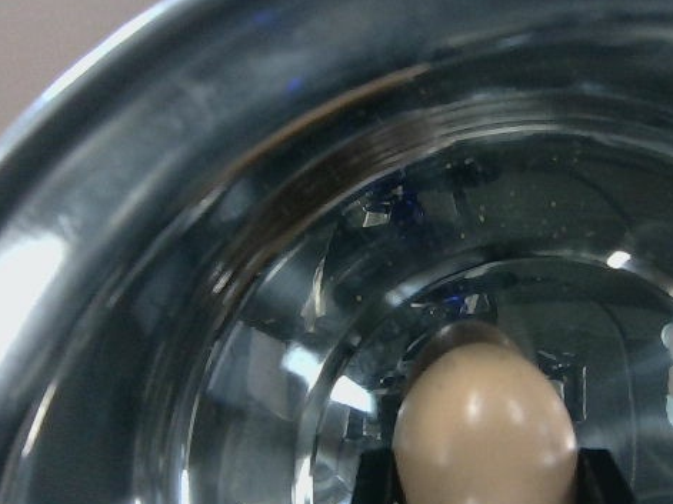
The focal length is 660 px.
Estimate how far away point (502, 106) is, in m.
0.142
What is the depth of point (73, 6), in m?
0.208
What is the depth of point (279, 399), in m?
0.164
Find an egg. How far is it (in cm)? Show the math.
Location: (482, 441)
Edges: (397, 467), (575, 467)
Size in the image = 575 − 397 = 178 px
True size ≈ 3.8 cm
Distance = focal length × true size ÷ size in the image = 660 × 3.8 ÷ 178 = 14.1 cm
